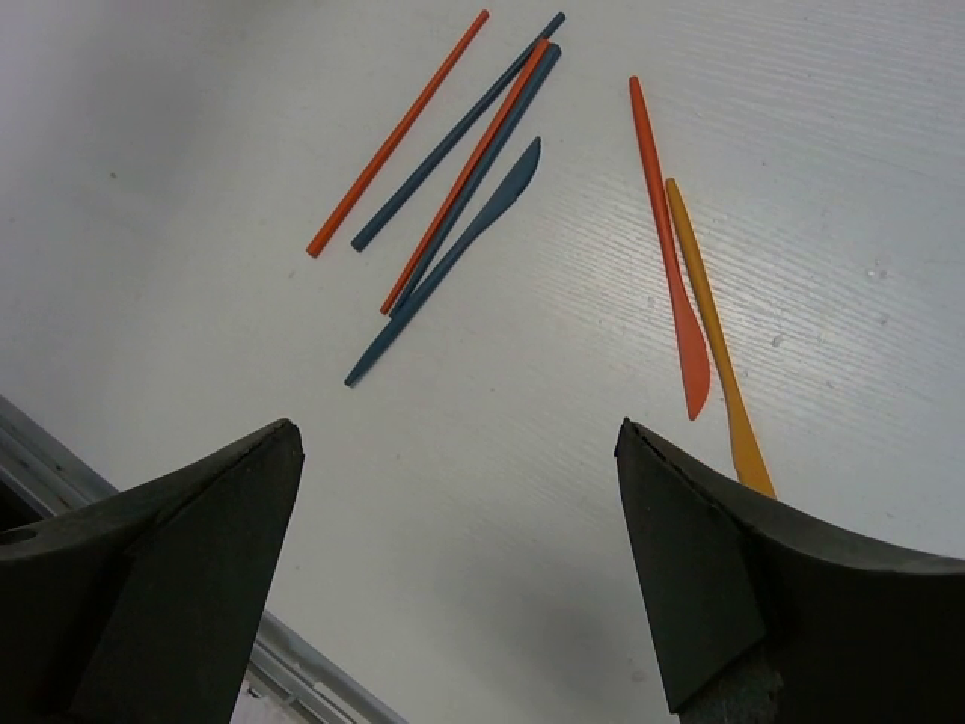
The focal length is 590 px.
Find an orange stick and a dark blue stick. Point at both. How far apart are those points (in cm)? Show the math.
Orange stick: pixel (430, 89), depth: about 36.9 cm
Dark blue stick: pixel (517, 180), depth: about 34.6 cm
Gap in the image plane: about 8.4 cm
Depth gap = 36.9 - 34.6 = 2.3 cm
Distance = sqrt(gap in the image plane^2 + depth gap^2) = sqrt(8.4^2 + 2.3^2) = 8.7 cm
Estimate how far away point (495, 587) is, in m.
0.33
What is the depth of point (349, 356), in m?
0.38
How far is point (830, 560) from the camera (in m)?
0.07
